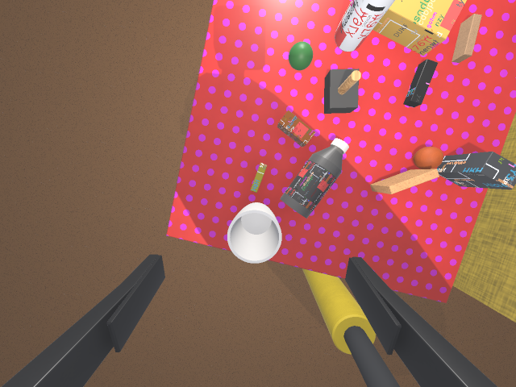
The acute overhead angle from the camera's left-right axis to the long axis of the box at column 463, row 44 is 81°.
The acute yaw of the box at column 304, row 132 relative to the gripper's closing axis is 37°.
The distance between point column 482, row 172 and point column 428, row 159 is 7 cm.
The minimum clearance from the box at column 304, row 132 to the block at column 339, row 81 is 5 cm.
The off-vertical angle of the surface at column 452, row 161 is 0°.
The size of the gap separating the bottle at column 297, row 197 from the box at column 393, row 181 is 8 cm.
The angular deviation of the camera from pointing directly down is 6°.
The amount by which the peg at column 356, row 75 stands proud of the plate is 5 cm.
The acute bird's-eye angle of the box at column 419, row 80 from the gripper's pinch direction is 73°.
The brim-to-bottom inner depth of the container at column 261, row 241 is 11 cm.
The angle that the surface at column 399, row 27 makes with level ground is 90°.
